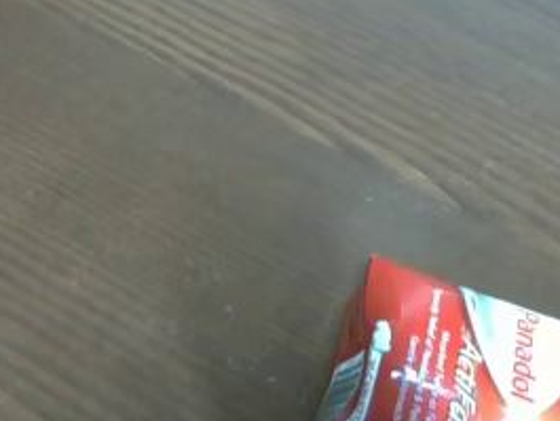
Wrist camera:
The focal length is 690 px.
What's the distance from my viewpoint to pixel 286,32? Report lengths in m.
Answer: I'd say 0.371 m.
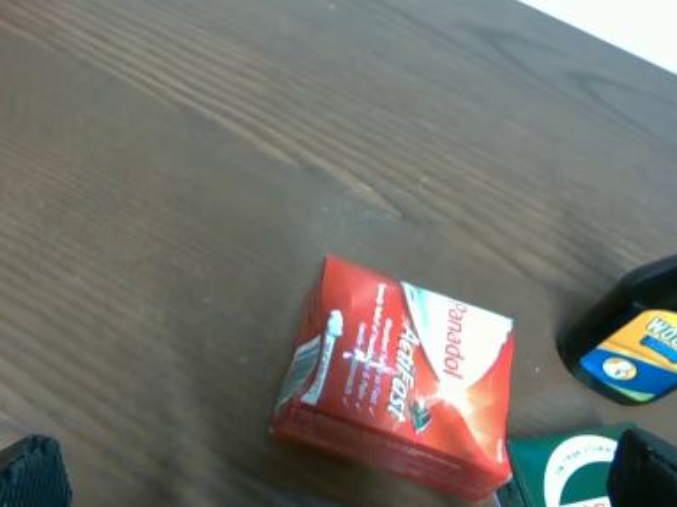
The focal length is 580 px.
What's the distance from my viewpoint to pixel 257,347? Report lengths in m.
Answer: I'd say 0.240 m.
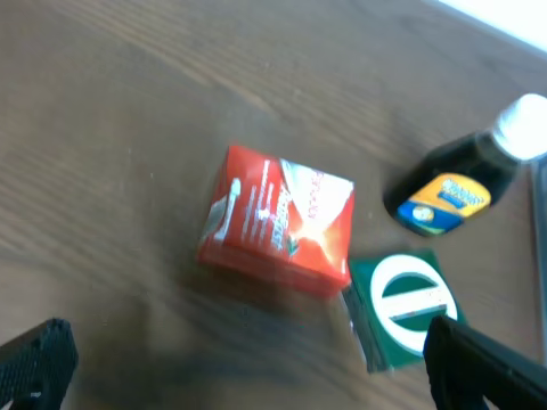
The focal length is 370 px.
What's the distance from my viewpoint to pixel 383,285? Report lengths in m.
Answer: I'd say 0.220 m.
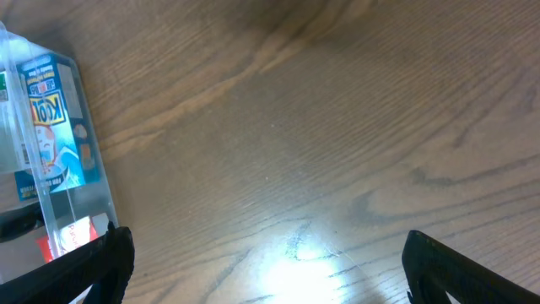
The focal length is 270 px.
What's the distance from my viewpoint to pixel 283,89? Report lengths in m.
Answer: I'd say 0.323 m.
